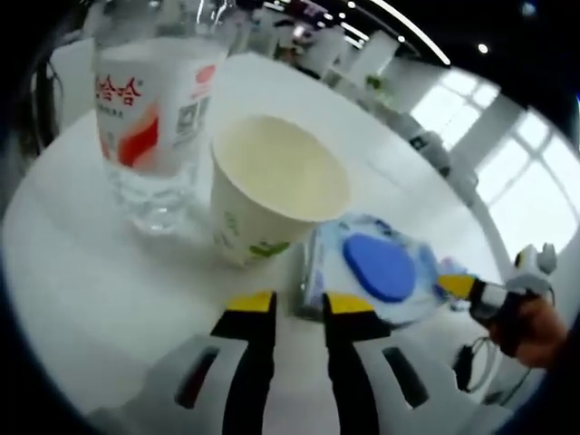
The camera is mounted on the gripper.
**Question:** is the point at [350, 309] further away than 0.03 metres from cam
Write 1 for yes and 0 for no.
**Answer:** 1

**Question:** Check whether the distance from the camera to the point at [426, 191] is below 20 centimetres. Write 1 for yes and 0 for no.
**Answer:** 0

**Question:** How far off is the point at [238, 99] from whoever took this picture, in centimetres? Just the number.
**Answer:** 27.1

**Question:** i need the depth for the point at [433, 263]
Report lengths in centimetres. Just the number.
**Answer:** 21.3

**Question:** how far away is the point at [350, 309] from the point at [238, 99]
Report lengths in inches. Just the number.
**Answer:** 12.9

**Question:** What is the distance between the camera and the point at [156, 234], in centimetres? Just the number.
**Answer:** 10.7

